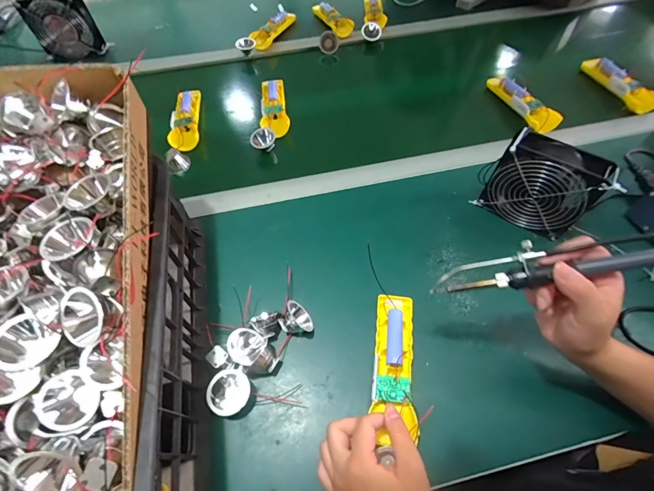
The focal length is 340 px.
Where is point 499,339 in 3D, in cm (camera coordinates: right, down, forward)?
(20.9, 11.3, 40.9)

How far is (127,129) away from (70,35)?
63.4cm

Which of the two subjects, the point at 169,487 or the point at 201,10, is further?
the point at 201,10

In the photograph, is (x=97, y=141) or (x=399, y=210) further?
(x=399, y=210)

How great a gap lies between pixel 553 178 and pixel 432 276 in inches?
7.38

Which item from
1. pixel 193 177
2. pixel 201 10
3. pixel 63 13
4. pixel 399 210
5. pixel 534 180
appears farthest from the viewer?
pixel 201 10

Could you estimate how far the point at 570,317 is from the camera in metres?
0.294

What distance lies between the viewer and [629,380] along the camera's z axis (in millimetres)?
309

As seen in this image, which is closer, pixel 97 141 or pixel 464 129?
pixel 97 141

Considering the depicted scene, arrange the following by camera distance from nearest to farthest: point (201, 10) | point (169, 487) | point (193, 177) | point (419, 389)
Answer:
point (169, 487)
point (419, 389)
point (193, 177)
point (201, 10)

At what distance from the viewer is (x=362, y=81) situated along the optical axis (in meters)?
0.918

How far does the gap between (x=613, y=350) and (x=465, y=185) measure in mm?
286

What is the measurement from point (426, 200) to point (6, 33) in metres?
1.114

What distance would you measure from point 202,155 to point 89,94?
266 millimetres

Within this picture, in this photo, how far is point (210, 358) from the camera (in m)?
0.381

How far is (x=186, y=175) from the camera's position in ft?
1.955

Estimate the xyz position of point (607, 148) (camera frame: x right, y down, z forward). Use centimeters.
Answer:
(46.6, -16.2, 56.0)

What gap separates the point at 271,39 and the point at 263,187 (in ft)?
1.410

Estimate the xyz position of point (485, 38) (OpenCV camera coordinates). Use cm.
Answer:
(40.1, -52.6, 85.6)

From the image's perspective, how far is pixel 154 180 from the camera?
375 millimetres

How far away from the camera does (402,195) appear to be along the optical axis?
0.533 m

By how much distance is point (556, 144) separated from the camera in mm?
414

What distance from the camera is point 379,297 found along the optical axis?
0.427 m
